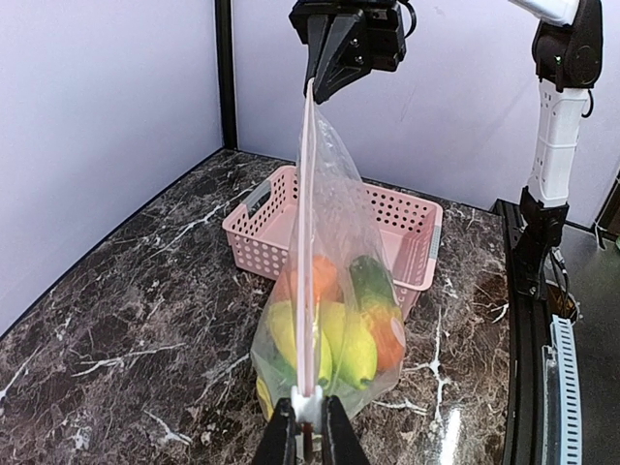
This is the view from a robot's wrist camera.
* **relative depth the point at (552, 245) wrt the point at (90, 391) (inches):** 4.8
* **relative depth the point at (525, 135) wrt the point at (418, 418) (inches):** 10.6
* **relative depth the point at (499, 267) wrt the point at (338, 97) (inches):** -8.2
